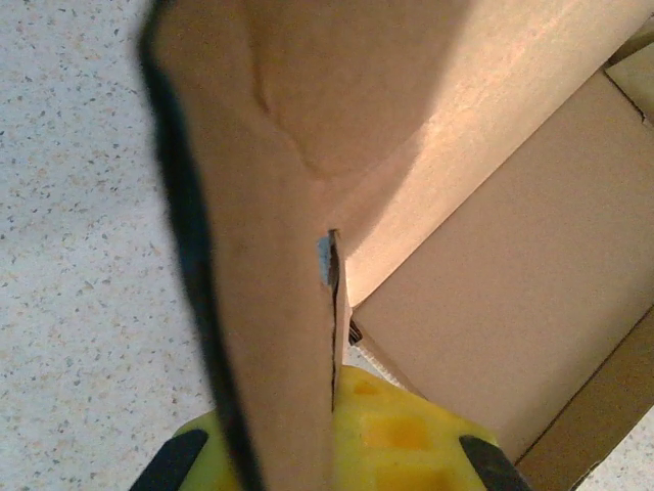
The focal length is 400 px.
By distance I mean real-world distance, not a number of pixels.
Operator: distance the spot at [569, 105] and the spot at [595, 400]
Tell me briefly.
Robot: Straight line: 0.219 m.
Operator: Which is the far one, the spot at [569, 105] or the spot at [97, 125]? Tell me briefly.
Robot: The spot at [569, 105], I'd say.
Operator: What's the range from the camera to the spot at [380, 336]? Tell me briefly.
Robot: It's about 0.269 m away.
